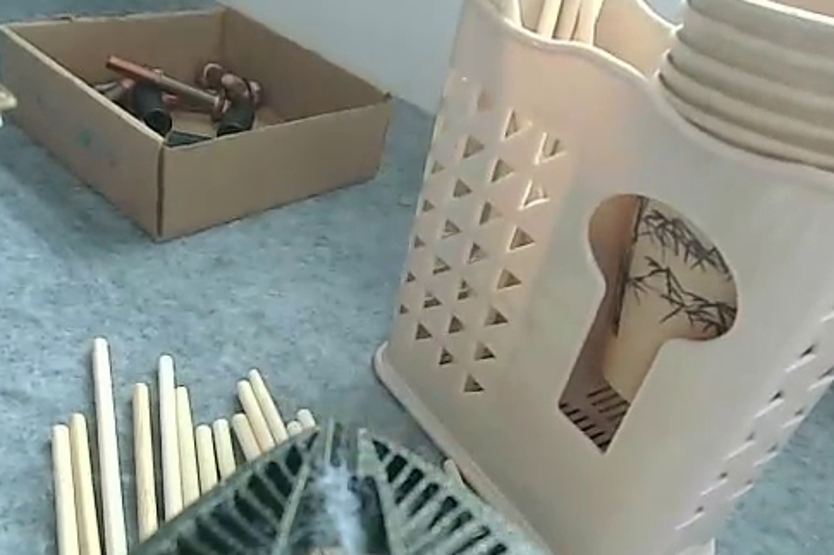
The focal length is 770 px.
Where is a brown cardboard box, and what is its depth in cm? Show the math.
Pixel: (317, 141)
Edges: (29, 133), (389, 112)
Size in the image = sqrt((389 - 29)**2 + (133 - 112)**2) = 361 px
Actual size ~ 19.2 cm
Depth = focal length * actual size / size in the image = 770 * 19.2 / 361 = 41.0 cm
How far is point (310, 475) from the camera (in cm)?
11.2
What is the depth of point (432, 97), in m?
0.565
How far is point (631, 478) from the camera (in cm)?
22.2
